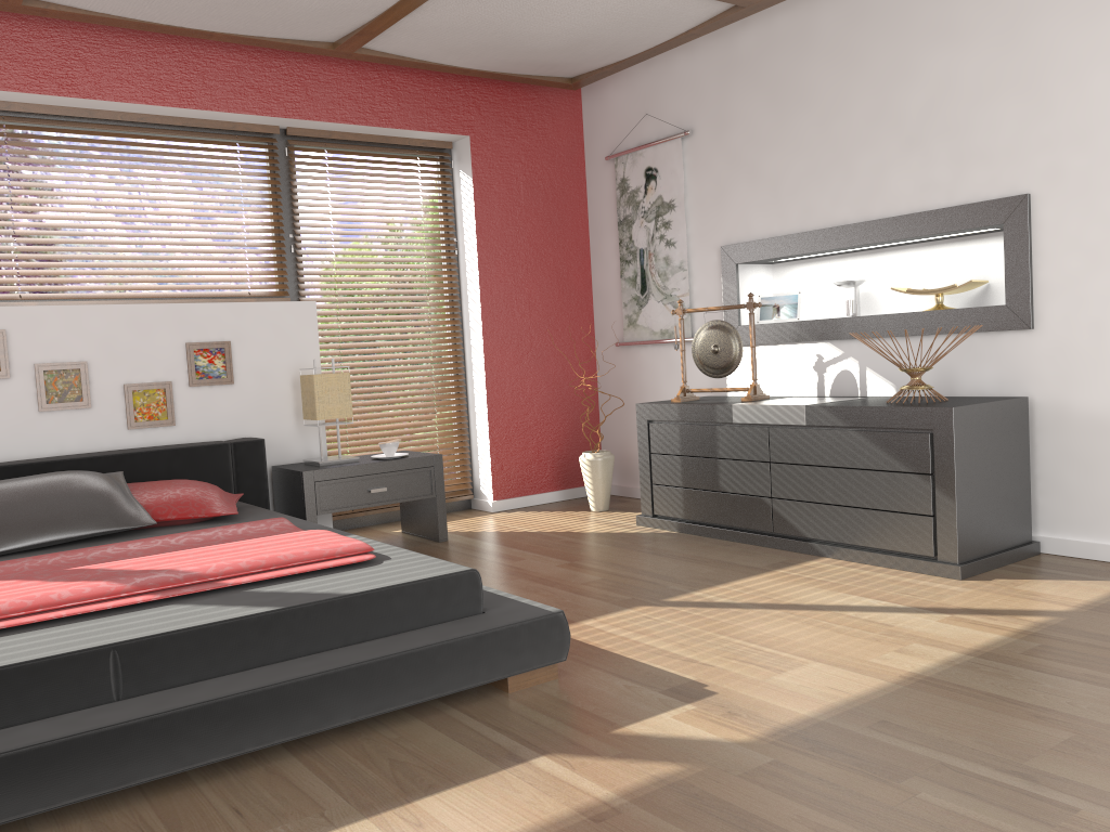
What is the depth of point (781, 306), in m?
4.782
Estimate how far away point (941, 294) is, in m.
4.048
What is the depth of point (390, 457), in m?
4.613
